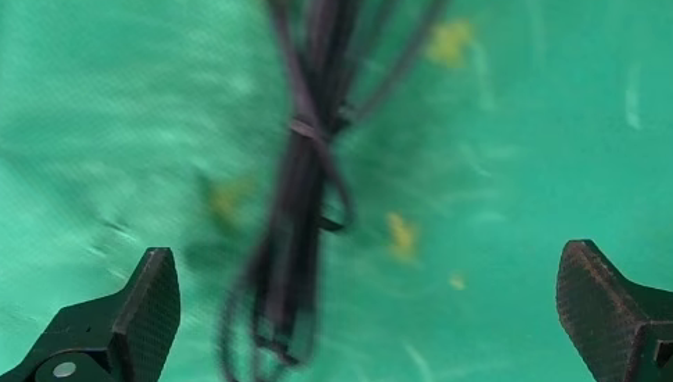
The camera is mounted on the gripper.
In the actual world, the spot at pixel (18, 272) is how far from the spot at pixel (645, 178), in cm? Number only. 19.4
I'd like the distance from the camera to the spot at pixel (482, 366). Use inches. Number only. 7.8
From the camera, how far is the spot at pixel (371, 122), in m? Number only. 0.167
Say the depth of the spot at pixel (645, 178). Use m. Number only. 0.208
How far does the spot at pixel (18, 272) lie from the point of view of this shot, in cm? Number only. 14.1
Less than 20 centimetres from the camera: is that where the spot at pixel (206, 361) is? yes
